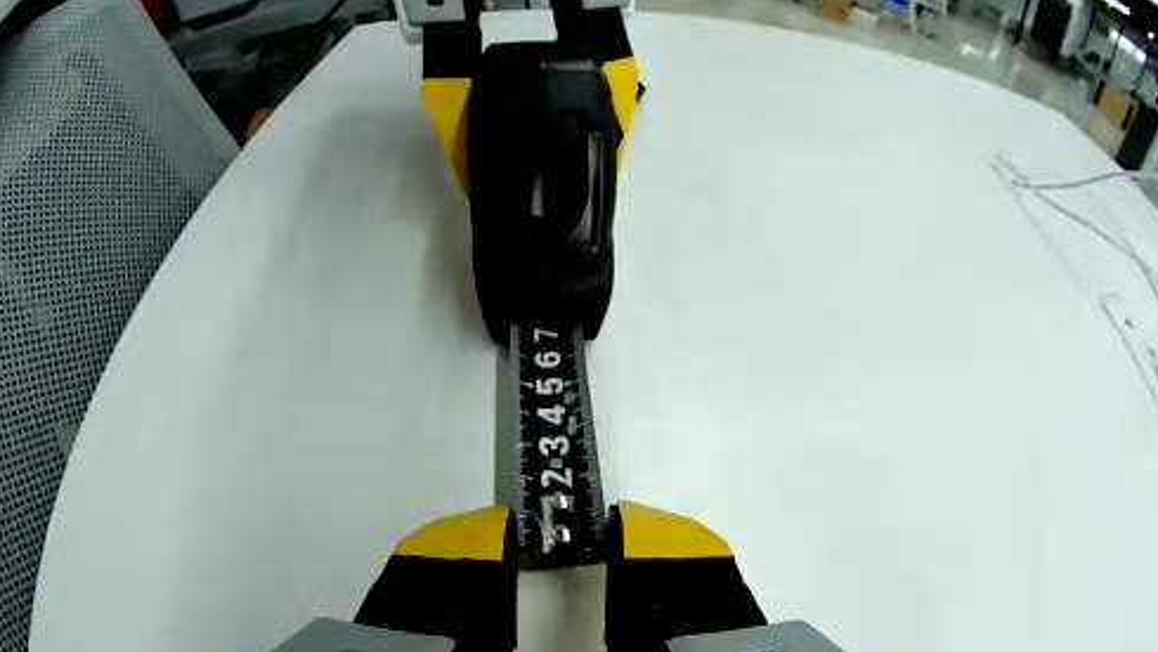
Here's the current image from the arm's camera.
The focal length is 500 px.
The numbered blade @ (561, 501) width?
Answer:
21mm.
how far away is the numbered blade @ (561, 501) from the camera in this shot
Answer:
115mm.
